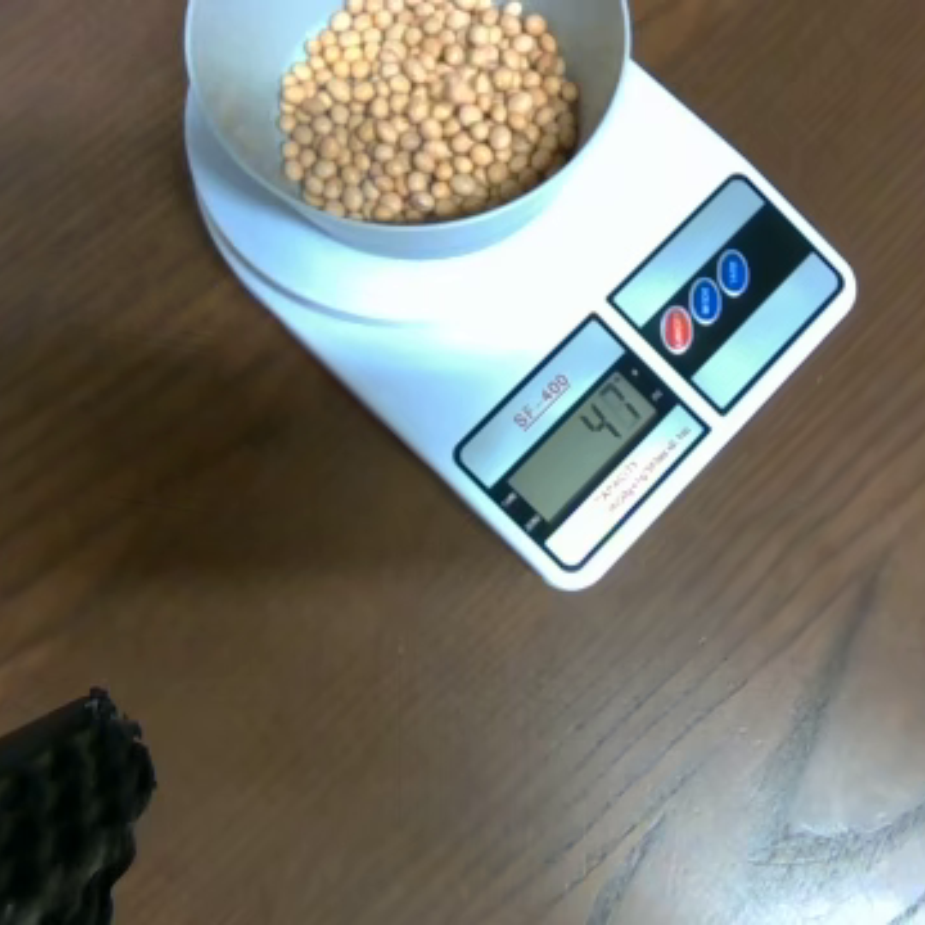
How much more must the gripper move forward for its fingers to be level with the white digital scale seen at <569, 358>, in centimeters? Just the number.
18.9
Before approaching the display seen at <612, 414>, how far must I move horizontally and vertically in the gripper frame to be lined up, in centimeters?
2.1 right and 3.4 down
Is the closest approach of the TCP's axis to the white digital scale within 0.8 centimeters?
No.
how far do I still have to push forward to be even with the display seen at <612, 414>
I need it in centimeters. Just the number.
18.1
